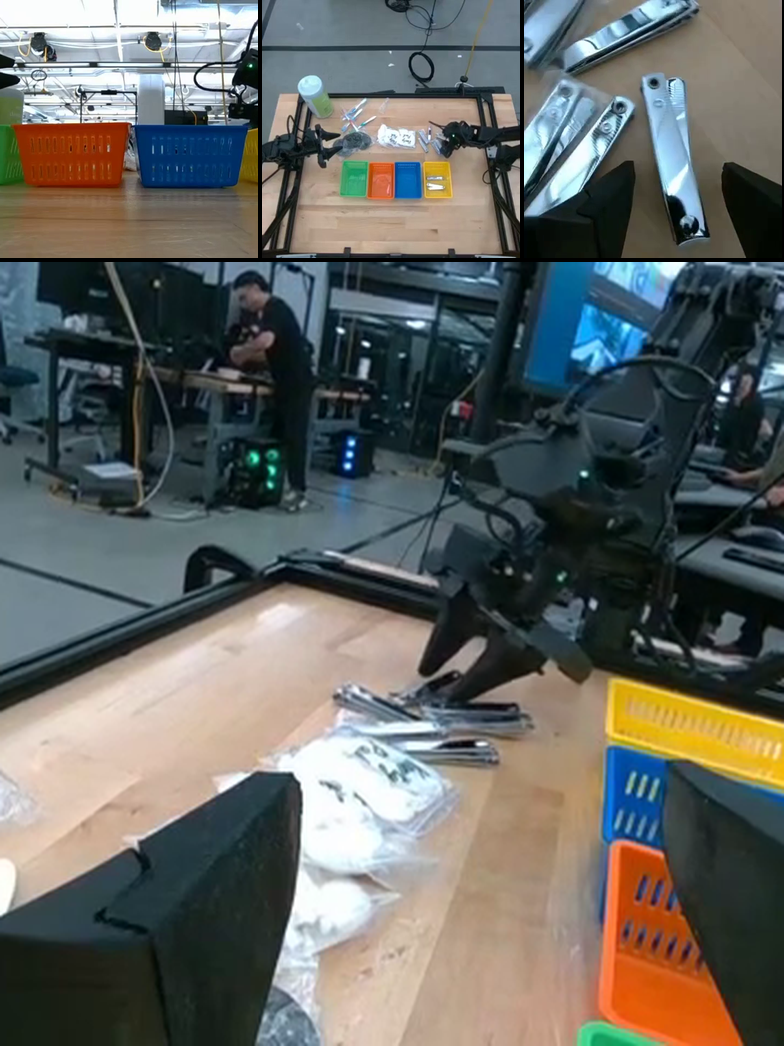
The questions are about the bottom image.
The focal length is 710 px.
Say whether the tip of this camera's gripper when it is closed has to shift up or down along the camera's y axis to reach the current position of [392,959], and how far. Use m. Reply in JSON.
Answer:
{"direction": "down", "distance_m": 0.121}

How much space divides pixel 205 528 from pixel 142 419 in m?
0.657

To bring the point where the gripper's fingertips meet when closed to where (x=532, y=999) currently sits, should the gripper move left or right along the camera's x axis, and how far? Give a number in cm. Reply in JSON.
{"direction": "right", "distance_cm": 5.0}

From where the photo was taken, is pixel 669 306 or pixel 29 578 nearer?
pixel 669 306

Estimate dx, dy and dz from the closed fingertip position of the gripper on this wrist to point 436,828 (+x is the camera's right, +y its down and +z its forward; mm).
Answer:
(14, 86, 319)

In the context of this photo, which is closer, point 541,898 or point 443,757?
point 541,898

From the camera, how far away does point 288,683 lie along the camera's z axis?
58.8 cm

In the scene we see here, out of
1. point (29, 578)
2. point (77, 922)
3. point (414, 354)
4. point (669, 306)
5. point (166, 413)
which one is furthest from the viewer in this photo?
point (414, 354)

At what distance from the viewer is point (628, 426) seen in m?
0.549

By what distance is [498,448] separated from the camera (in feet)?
1.689

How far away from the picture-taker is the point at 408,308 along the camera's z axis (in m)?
4.019

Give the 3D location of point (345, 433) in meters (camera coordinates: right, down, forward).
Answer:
(-0.274, -1.300, 4.173)

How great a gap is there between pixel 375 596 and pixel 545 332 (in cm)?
59.2

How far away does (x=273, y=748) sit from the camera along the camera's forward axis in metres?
0.483

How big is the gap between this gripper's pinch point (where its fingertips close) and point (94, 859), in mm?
301

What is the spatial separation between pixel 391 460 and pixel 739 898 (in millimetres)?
4478

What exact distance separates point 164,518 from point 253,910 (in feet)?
12.165

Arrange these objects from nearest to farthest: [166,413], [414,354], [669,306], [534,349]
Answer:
[669,306] < [534,349] < [166,413] < [414,354]

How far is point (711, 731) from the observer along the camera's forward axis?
0.542 metres

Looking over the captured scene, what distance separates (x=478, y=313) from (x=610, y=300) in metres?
3.043

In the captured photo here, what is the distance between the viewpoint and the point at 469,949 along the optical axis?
1.110 ft

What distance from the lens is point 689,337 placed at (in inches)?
23.55

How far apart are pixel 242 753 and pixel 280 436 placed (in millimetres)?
3386

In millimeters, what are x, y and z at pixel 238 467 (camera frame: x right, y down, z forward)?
(-784, -952, 3641)

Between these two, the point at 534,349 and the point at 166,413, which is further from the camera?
the point at 166,413

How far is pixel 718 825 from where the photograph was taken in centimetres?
8.7

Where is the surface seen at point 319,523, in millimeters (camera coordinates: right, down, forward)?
(-393, -700, 3842)
